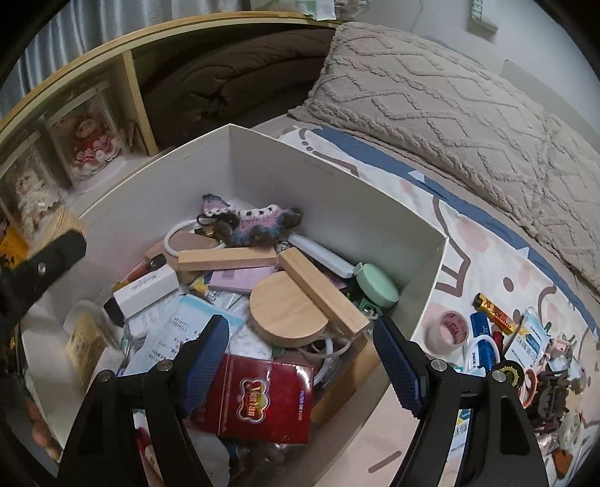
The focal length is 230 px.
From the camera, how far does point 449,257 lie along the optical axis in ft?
0.92

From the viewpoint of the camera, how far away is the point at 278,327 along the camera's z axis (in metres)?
0.16

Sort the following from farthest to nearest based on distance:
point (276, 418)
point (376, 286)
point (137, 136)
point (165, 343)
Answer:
1. point (137, 136)
2. point (376, 286)
3. point (165, 343)
4. point (276, 418)

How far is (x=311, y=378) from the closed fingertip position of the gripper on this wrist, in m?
0.04

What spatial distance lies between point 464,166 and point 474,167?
0.03 m

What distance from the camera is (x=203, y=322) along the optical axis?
16.3 cm

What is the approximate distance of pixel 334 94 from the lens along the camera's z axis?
451 millimetres

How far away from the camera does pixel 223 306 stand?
194mm

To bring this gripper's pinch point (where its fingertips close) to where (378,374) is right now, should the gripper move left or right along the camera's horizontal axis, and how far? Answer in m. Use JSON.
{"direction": "right", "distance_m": 0.043}

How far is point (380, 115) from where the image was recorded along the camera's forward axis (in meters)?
0.43

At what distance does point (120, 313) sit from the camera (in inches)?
7.20

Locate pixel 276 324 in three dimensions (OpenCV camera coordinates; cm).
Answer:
(-1.8, 4.8, 16.4)

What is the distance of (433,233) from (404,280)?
65 millimetres

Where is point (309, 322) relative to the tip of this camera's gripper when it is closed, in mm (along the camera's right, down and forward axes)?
(4, 11, 39)

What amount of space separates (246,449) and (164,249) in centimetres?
20.8

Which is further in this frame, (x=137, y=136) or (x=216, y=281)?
(x=137, y=136)

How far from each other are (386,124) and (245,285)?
1.508 feet

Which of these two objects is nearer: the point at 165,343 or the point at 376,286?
the point at 165,343

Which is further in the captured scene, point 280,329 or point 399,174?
point 399,174

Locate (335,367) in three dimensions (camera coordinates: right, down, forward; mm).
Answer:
(25, 80, 156)

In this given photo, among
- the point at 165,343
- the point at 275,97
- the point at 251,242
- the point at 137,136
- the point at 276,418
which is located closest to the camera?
the point at 276,418

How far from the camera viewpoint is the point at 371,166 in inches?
14.02

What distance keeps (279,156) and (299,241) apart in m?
0.09

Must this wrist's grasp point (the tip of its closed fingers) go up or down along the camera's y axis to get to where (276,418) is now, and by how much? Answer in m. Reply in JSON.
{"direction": "down", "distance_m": 0.059}

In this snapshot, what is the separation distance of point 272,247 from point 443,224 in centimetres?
25.9

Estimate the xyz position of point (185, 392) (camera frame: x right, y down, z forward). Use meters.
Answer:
(-0.038, 0.044, 0.060)

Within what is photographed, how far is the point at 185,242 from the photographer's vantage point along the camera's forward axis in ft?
0.77
